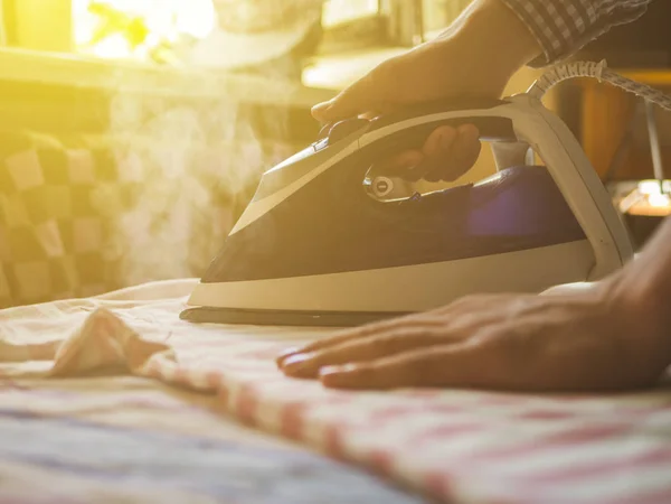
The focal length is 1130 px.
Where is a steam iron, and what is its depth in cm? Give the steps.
Location: (413, 235)
Opposite edges: (195, 289), (604, 188)
Size in pixels = √((604 - 195)² + (289 - 188)²) = 421 px
Actual size ≈ 25.0 cm
Distance from the camera = focal length × actual size / size in pixels = 1130 × 25.0 / 421 = 67.1 cm
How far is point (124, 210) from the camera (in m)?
0.89
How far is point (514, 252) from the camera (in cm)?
66.9
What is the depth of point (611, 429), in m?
0.42
